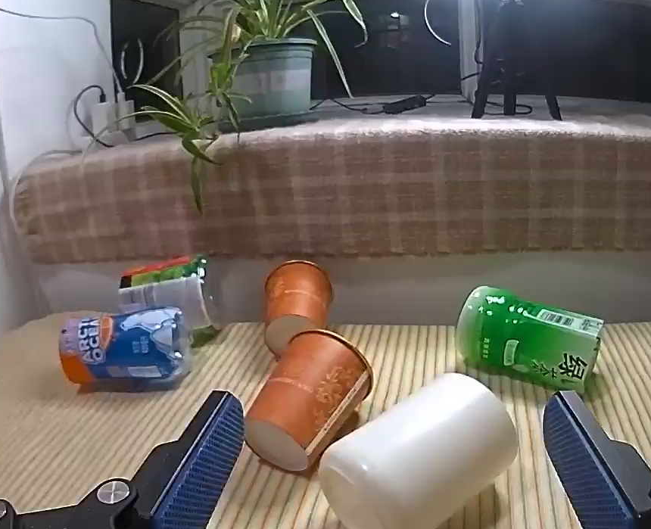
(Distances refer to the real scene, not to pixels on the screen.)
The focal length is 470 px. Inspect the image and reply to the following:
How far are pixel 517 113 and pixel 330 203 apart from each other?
1.063 ft

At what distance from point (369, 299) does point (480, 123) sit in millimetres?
220

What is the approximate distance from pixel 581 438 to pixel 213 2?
1302mm

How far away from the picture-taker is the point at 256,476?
0.29 meters

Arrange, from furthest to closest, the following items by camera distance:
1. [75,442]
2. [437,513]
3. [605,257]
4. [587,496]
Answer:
1. [605,257]
2. [75,442]
3. [437,513]
4. [587,496]

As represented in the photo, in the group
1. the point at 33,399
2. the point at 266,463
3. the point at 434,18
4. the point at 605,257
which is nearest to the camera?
the point at 266,463

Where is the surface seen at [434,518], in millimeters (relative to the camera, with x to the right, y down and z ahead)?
(52, 129, 206)

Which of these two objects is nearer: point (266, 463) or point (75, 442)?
point (266, 463)

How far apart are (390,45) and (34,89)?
867 millimetres

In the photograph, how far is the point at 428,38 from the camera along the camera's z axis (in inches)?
42.70

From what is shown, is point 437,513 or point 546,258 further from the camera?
point 546,258

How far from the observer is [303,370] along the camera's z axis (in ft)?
1.00

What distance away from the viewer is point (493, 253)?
461 millimetres

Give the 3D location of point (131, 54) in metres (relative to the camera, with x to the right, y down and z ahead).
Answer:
(-0.431, -0.446, 0.871)

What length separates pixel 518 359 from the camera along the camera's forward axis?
34.0 cm

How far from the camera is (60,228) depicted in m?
0.57

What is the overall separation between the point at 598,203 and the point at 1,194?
2.559ft

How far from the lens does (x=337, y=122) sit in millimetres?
524

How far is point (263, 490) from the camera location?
281mm

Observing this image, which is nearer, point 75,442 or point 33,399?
point 75,442

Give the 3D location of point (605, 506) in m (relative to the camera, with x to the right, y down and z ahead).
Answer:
(0.052, 0.047, 0.069)

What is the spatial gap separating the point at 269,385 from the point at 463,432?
0.438 ft

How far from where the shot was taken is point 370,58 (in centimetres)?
114.2
